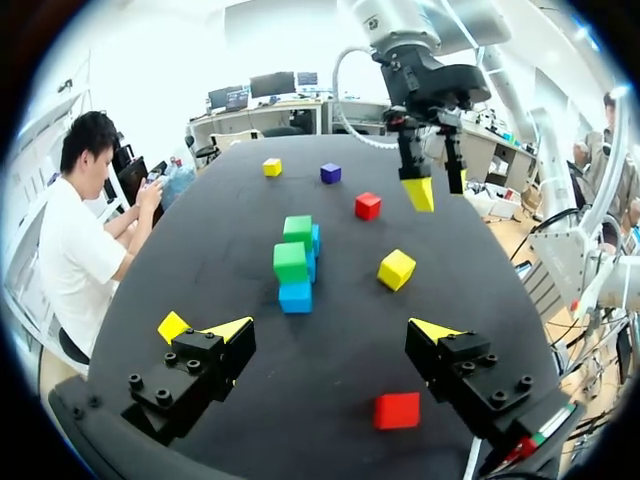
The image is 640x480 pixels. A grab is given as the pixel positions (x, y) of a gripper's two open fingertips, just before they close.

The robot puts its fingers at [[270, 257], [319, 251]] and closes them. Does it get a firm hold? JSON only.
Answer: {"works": false, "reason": "blocked"}

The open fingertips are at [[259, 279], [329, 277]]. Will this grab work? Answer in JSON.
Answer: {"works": true}

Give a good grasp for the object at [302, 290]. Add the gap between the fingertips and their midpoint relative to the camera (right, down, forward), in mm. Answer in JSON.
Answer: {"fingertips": [[269, 283], [319, 278]], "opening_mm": 54, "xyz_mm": [-38, 38, 216]}

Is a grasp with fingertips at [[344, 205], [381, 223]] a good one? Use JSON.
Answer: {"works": true}

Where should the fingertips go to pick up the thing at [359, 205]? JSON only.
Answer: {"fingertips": [[362, 222], [383, 207]]}

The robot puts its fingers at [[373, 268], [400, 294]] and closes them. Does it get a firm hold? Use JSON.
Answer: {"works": true}

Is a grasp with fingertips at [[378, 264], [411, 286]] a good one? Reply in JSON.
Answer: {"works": true}

